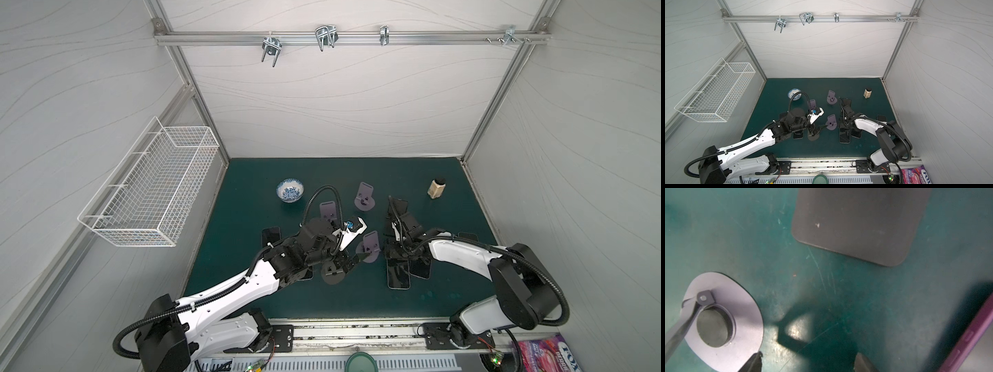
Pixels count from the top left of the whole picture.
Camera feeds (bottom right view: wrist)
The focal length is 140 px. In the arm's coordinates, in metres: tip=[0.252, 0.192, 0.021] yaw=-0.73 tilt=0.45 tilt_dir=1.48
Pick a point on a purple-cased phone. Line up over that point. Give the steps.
Purple-cased phone: at (964, 344)
Going straight down, the gripper lands at: (810, 352)
Offset right in the image ≈ 0.088 m
Offset up in the image ≈ 0.021 m
Image right, in the arm's axes = (cos(yaw), sin(yaw)) = (cos(-0.73), sin(-0.73)) = (0.745, -0.667)
Image up, in the arm's axes = (-sin(yaw), cos(yaw)) = (0.667, 0.745)
Move = offset right * image right + offset up * image up = 0.088 * (0.745, -0.667) + 0.021 * (0.667, 0.745) = (0.080, -0.043) m
New position = tip + move = (0.252, 0.192) + (0.080, -0.043) = (0.332, 0.149) m
Length of the move = sqrt(0.080^2 + (-0.043)^2) = 0.091 m
Lined up before the move (within 0.02 m)? 0.091 >= 0.02, so no
